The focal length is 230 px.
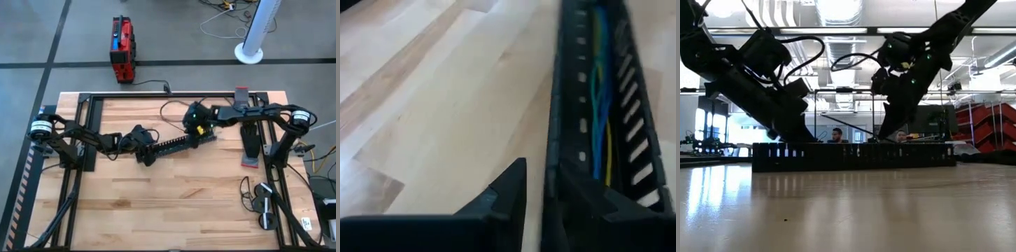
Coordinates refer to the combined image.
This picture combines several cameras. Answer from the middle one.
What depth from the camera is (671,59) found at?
201 millimetres

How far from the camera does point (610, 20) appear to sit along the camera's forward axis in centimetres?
21.0

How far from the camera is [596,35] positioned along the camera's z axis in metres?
0.206

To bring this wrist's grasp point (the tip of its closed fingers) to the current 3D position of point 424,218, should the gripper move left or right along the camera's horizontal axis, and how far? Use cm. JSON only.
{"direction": "left", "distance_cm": 2.9}

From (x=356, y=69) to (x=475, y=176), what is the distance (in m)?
0.156

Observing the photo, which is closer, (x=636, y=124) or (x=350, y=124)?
(x=636, y=124)

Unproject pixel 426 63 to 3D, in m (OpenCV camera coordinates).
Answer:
(-0.075, -0.058, 0.214)

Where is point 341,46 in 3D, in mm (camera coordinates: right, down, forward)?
(-164, -78, 231)

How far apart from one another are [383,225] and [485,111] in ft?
0.482

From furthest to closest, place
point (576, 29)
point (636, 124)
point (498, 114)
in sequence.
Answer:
point (576, 29) → point (498, 114) → point (636, 124)

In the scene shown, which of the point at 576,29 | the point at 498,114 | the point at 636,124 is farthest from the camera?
the point at 576,29

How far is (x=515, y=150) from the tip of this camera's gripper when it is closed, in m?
0.053

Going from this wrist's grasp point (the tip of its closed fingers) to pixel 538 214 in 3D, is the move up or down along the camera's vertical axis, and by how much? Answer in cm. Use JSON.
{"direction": "down", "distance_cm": 3.4}

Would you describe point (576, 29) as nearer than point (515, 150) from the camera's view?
No

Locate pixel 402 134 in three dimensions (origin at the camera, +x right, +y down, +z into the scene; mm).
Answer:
(-78, 6, 173)

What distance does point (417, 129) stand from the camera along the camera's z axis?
0.174 metres

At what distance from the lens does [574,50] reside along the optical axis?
0.199 metres

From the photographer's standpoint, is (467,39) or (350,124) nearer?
(350,124)

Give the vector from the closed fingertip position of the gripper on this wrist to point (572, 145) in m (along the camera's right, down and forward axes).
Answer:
(0.027, -0.007, 0.041)

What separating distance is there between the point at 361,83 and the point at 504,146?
0.141 m

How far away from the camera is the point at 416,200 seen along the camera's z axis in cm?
14.5

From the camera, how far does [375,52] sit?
22.5 cm

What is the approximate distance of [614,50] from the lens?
191mm

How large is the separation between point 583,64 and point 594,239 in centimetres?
15.8

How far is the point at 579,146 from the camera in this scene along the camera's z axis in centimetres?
14.9

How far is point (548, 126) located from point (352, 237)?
0.140 metres

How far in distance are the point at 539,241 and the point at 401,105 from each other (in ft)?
0.479
